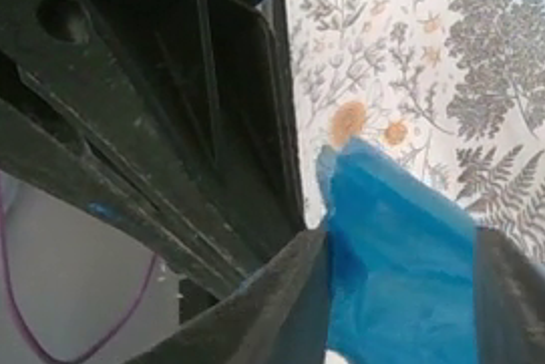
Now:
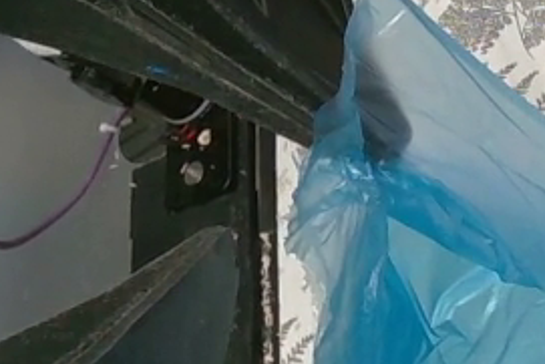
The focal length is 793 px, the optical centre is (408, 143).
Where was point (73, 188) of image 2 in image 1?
[126, 303]
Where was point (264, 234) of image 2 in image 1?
hidden
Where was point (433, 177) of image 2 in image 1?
moved
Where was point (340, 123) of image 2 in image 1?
moved
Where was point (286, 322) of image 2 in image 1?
out of view
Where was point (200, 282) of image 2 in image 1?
on the gripper
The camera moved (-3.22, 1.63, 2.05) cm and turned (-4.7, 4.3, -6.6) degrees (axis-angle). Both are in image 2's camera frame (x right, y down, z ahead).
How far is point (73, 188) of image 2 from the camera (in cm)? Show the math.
In image 1: (126, 303)
Lens distortion: small
With the camera's turn undone = (126, 303) rotated by (4.7, -4.3, 6.6) degrees = (48, 203)
Parallax in x = 48 - 73 = -25 px
Pixels from centre = 48 - 408 = -360 px
Depth = (focal length × move right - pixels from centre × move ahead) / parallax = (793 × (-3.22) - (-360) × 2.05) / (-25) = (-2553.46 - (-738)) / (-25) = -1815.46 / (-25) = 72.6 cm
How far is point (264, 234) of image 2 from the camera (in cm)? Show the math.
In image 1: hidden, so can't triangulate
Depth ≈ 58.1 cm
